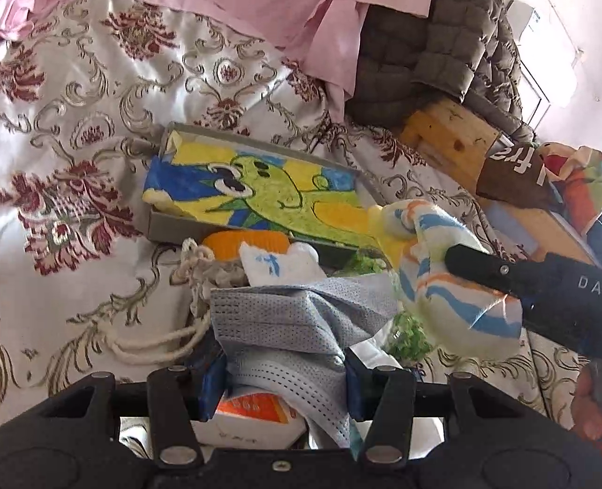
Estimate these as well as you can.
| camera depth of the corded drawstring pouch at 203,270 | 239 millimetres. |
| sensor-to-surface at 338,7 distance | 723 millimetres. |
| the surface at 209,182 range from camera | 470 millimetres. |
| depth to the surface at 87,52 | 433 millimetres. |
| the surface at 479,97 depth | 786 millimetres. |
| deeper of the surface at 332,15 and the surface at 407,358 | The surface at 332,15. |
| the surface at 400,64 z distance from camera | 801 millimetres. |
